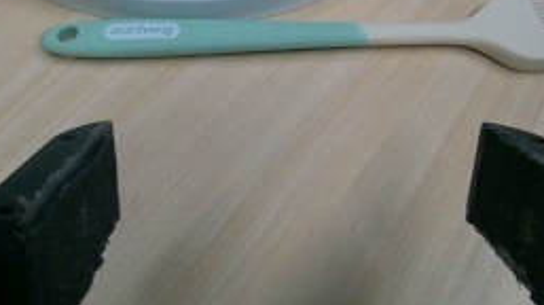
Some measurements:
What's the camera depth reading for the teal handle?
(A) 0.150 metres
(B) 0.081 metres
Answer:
A
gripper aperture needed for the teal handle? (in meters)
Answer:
0.012 metres.
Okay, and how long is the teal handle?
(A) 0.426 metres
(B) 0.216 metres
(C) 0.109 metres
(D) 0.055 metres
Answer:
C
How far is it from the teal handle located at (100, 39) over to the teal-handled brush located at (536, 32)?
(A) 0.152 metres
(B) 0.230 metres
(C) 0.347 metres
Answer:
A
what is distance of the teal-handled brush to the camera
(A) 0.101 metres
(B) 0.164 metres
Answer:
B
